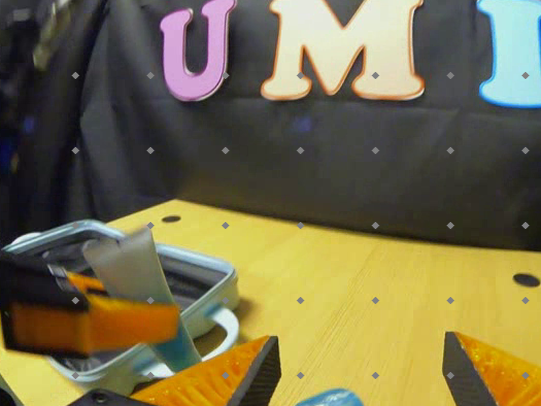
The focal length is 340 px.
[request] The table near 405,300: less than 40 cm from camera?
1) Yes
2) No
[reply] 2)
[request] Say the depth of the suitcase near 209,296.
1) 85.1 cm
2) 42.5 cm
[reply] 2)
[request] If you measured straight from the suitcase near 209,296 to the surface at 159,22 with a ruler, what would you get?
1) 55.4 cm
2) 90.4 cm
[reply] 2)
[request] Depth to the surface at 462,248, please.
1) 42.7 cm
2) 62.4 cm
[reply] 2)
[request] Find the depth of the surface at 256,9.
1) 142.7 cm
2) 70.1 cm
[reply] 2)
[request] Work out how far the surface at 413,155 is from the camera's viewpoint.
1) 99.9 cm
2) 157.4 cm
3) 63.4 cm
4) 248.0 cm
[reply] 3)
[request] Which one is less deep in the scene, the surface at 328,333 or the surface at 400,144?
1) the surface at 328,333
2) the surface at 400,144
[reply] 1)
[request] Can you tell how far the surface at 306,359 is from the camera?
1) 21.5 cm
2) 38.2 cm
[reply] 2)
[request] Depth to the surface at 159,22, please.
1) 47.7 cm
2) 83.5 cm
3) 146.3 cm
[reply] 2)
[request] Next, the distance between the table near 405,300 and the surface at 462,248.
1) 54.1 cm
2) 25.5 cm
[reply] 2)
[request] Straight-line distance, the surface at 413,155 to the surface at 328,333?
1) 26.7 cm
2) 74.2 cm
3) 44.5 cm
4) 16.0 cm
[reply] 3)
